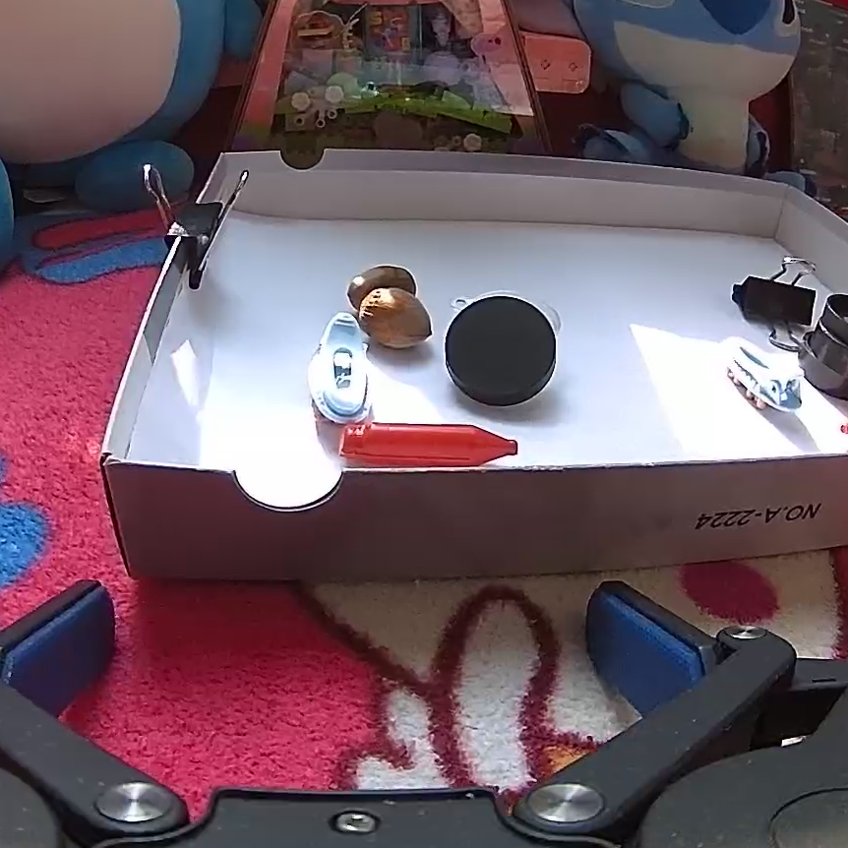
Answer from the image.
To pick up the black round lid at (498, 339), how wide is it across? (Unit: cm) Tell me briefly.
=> About 3.3cm across.
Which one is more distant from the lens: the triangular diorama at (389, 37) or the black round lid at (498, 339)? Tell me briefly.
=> That would be the triangular diorama.
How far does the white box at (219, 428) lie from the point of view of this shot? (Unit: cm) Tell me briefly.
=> The camera is 19.9cm from the white box at (219, 428).
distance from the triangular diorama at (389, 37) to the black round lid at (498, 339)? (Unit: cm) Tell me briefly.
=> Somewhere around 22.8cm.
